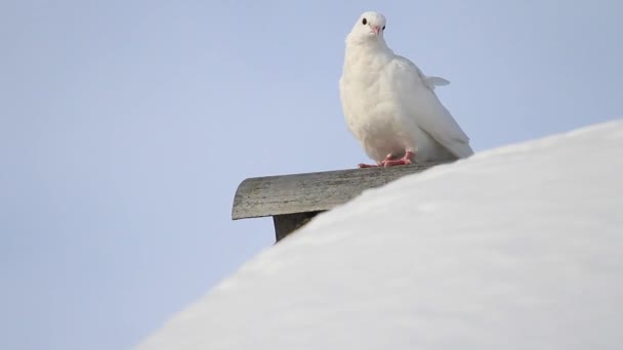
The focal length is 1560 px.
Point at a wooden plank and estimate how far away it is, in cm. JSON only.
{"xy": [312, 190], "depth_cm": 228.3}
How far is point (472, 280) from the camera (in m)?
1.39
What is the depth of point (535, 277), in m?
1.39
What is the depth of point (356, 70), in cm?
321.5
